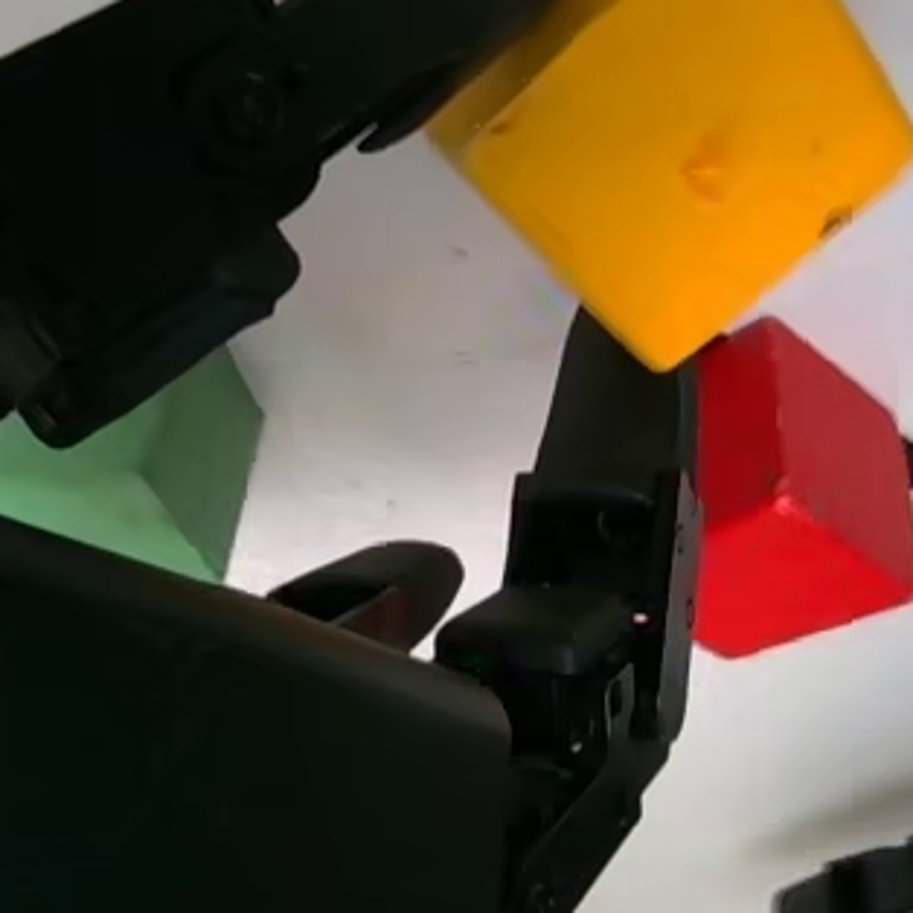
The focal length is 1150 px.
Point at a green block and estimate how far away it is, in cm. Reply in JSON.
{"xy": [149, 492], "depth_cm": 22.5}
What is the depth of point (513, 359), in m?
0.254
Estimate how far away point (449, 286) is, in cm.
23.9
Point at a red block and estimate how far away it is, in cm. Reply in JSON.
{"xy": [803, 472], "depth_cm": 20.8}
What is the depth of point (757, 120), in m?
0.138
